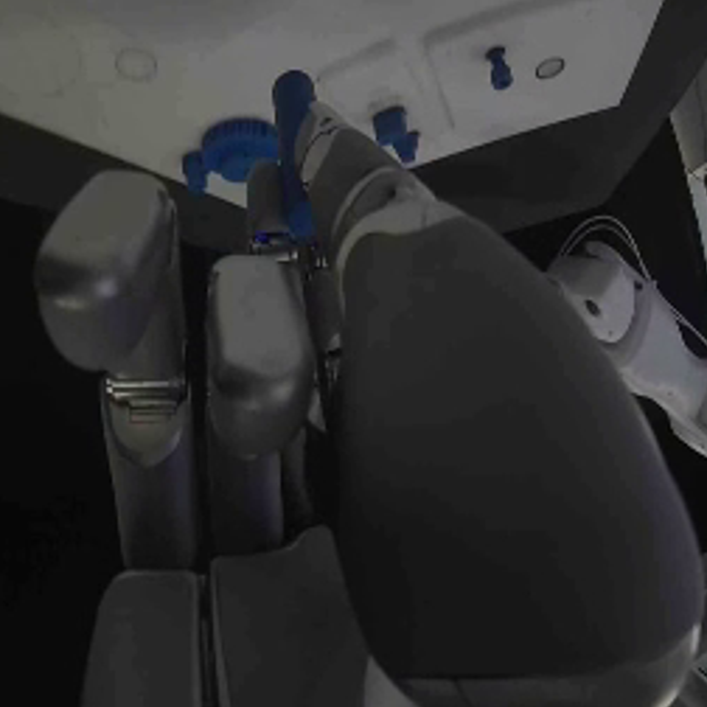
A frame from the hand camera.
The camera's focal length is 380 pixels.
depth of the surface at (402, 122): 23.7 cm.
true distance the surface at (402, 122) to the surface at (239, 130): 11.2 cm.
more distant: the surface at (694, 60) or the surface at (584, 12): The surface at (694, 60).
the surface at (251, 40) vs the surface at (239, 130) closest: The surface at (251, 40).
